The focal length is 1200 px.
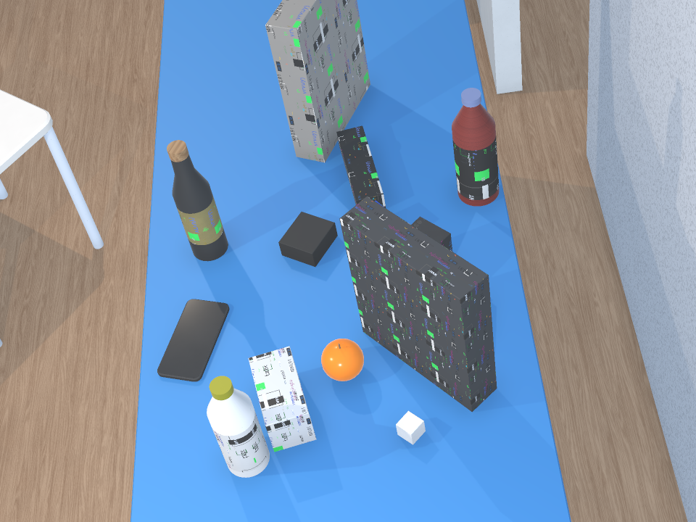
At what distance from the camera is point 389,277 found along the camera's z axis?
1620mm

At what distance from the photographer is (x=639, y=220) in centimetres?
254.5

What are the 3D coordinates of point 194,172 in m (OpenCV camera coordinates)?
(-0.235, -0.135, 1.836)

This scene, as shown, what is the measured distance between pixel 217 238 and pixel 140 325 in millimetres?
1133

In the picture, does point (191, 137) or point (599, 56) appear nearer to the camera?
point (191, 137)

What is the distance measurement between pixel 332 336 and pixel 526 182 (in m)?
1.440

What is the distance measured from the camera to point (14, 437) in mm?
2827

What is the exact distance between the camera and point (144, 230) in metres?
3.211

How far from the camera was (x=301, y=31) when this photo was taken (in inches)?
73.39

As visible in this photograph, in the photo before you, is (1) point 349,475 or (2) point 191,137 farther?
(2) point 191,137

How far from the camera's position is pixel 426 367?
1.718 metres

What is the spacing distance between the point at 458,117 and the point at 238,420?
0.595m

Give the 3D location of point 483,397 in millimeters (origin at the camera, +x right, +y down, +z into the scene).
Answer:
(192, 194, 1699)

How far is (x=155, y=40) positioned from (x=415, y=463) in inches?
94.51

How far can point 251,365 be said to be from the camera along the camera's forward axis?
1.717 meters

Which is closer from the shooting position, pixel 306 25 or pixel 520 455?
pixel 520 455

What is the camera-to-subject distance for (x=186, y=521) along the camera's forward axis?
1.646m

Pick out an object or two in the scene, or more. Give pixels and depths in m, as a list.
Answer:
- cube (410, 428): 1.661 m
